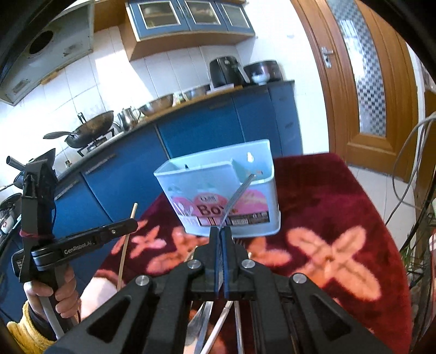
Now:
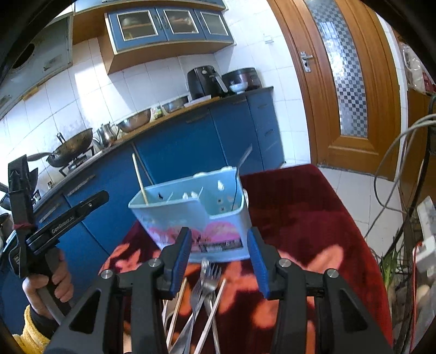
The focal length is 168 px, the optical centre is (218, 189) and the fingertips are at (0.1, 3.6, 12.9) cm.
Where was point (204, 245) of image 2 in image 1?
[230, 217]
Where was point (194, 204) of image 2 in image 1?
[226, 169]
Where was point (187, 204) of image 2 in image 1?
[218, 170]
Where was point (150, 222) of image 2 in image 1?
[176, 191]
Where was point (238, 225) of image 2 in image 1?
[267, 196]
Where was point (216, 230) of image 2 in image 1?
[245, 200]
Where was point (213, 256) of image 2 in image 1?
[239, 230]
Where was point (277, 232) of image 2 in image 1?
[302, 211]
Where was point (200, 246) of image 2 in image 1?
[226, 218]
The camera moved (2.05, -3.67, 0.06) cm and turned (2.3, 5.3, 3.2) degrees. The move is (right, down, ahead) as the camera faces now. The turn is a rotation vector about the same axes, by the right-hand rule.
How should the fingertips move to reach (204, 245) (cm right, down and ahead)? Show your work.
Same point in image 1: (230, 217)
Lens distortion: too large to triangulate
Depth ≈ 26.3 cm
Right of the camera ≈ -2.3 cm
Down from the camera ≈ 9.2 cm
Offset = (right, down, depth) − fingertips = (-2.3, 9.2, 26.3) − (0.1, 3.6, 12.9) = (-2.4, 5.6, 13.4) cm
Would the fingertips close on that exact spot? no
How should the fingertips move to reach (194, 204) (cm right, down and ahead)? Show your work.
Same point in image 1: (226, 169)
Lens distortion: small
Corrected for the turn = (226, 169) rotated by (-2.3, -5.3, -3.2) degrees = (210, 176)
Parallax in y = 176 − 204 = -28 px
Pixels from centre = 176 − 189 = -13 px
Depth = (focal length × move down − pixels from centre × move ahead) / parallax = (168 × (-3.67) − (-13) × 0.06) / (-28) = (-616.56 − (-0.78)) / (-28) = -615.78 / (-28) = 22.0 cm
Right of the camera = (x − centre x) × depth / focal length = (194 − 218) × 22.0 / 168 = -3.1 cm
Down from the camera = (y − centre y) × depth / focal length = (204 − 189) × 22.0 / 168 = 2.0 cm
Offset = (right, down, depth) − fingertips = (-3.1, 2.0, 22.0) − (0.1, 3.6, 12.9) = (-3.2, -1.6, 9.1) cm
Would the fingertips close on that exact spot? no
